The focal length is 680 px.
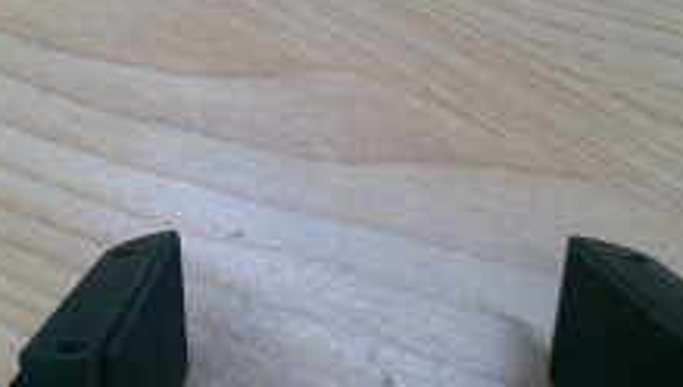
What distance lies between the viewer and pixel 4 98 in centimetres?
13.3

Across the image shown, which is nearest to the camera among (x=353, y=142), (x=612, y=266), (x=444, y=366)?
(x=612, y=266)

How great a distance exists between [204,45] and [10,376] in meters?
0.076

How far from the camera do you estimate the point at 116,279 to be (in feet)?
0.256

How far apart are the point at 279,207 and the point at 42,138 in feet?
0.157

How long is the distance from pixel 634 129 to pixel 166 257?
0.313 ft

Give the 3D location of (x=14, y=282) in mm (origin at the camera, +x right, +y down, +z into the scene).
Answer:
(-55, 15, 111)

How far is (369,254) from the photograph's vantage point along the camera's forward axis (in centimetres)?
11.7

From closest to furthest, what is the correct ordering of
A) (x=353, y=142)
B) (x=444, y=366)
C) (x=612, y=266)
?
(x=612, y=266) → (x=444, y=366) → (x=353, y=142)

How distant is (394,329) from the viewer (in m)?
0.109

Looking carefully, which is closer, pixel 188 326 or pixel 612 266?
pixel 612 266

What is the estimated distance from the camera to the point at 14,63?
13.8cm

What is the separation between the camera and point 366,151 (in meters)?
0.129

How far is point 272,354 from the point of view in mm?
106

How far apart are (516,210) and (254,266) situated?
48mm

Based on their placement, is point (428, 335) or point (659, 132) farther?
point (659, 132)

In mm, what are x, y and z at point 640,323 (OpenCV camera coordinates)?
(33, 14, 74)

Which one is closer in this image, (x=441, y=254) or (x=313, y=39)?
(x=441, y=254)

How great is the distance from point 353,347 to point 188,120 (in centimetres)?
5.6

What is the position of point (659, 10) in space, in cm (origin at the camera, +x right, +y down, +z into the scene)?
(6.9, -4.0, 15.5)

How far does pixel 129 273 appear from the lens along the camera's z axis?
8.0 centimetres

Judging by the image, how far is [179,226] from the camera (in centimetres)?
11.8

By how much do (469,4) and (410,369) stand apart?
0.085m
